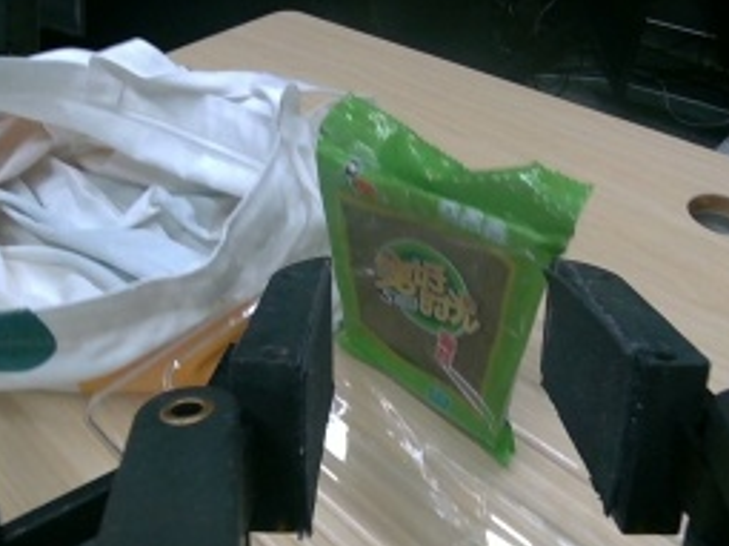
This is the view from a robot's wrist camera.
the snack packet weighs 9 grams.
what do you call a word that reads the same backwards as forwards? a palindrome
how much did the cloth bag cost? can't tell from the photo
Is it the case that the spot at <227, 407> is closer to the camera than the green packet at <444, 275>? Write 1 for yes and 0 for no. 1
So how far is the spot at <450, 247> from the green packet at <444, 275>? approximately 0.017 meters
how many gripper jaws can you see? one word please two
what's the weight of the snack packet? the snack packet weighs 9 grams.
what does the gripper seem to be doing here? it looks like it's lining up to grab a snack packet standing on the table.
